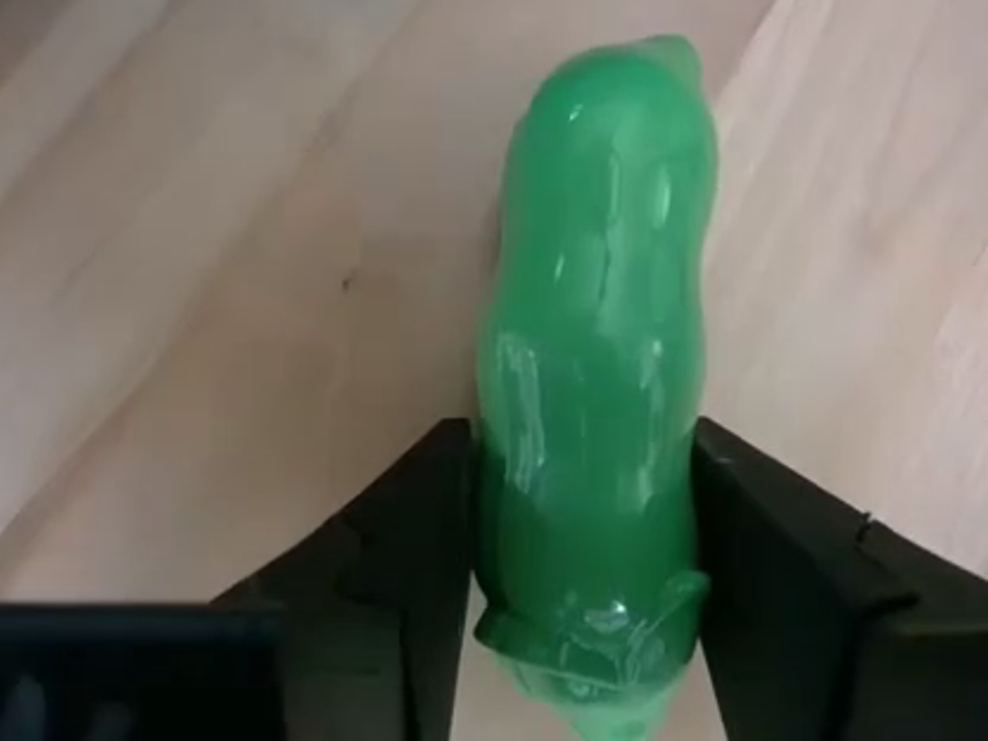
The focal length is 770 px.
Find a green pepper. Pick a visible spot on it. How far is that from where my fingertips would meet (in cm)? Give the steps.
Where the fingertips would meet: pixel (553, 456), depth ≈ 11.0 cm
Green pepper: pixel (594, 362), depth ≈ 7.7 cm
Forward = object depth − fingertip depth = 7.7 − 11.0 = -3.3 cm
Right of the fingertips ≈ 0.1 cm
Down from the fingertips ≈ -1.5 cm
Straight-line distance = √(forward² + right² + down²) = √((-3.3)² + 0.1² + (-1.5)²) = 3.6 cm
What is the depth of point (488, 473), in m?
0.084
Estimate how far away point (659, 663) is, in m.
0.078
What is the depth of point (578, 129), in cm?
8.1
